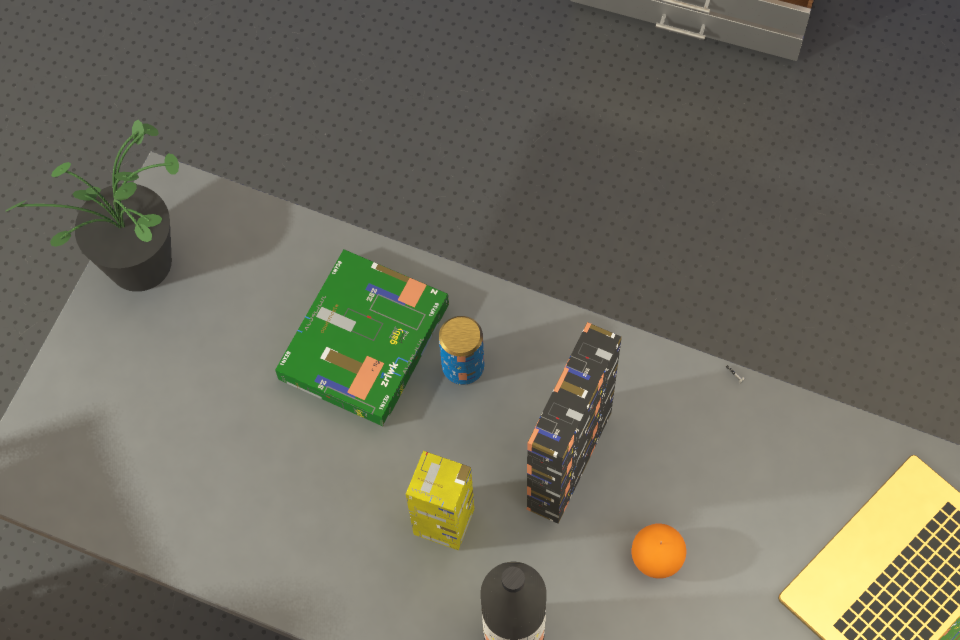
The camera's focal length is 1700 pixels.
<question>The spot at pixel [99, 226] and the box at pixel [440, 500]: distance? Round it.</question>
<answer>0.7m or so.</answer>
<question>How far do you reckon the bottle at pixel [513, 603] is from the can at pixel [461, 350]? Round it.</question>
<answer>Roughly 0.5m.</answer>
<question>Compare the depth of the spot at pixel [97, 249] and the bottle at pixel [513, 603]; which is closer to the camera?</question>
<answer>The bottle at pixel [513, 603] is closest.</answer>
<question>Estimate how far from the lens the can at pixel [461, 350] is. Round it.</question>
<answer>Estimated at 2.5m.</answer>
